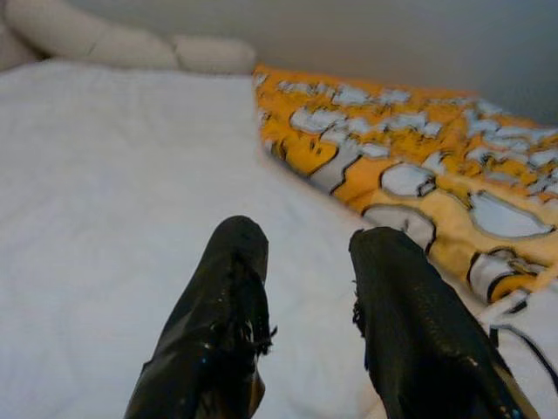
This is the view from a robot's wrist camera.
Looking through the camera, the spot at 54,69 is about 102.2 cm away.
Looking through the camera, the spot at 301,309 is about 35.7 cm away.
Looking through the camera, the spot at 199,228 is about 45.3 cm away.
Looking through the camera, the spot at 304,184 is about 57.7 cm away.
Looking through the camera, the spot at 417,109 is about 101.0 cm away.
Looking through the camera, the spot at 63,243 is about 40.0 cm away.
